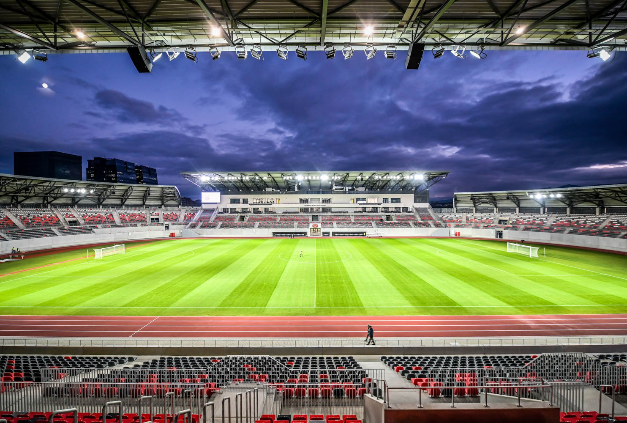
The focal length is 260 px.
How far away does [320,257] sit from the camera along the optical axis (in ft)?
106

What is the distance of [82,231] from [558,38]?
62.6 meters

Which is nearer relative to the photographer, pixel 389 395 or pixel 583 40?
pixel 389 395

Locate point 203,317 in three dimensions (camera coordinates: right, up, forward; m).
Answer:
(-6.53, -6.23, 15.16)

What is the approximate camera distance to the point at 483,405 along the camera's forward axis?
4.30 meters

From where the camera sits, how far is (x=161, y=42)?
10406mm

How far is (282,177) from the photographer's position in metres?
58.8

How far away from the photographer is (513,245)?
37.2 metres

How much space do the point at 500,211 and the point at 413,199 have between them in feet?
62.4

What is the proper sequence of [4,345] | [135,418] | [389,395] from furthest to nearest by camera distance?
[4,345] > [389,395] > [135,418]

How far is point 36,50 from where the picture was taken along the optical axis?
10367 mm

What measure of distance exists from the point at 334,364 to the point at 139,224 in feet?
192

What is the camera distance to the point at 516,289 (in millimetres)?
19453

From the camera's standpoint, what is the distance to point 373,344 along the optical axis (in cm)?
1202

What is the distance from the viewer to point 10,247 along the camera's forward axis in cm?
3512

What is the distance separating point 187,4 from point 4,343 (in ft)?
56.6

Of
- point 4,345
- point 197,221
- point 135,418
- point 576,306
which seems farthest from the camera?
point 197,221

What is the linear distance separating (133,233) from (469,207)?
75727 millimetres

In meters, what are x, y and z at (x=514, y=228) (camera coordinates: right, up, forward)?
(39.22, -3.34, 50.03)

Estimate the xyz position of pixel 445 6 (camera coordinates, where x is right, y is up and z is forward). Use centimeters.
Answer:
(409, 634, 794)

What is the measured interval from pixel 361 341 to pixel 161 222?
2376 inches

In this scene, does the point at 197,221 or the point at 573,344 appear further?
the point at 197,221

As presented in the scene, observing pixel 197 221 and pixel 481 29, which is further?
pixel 197 221
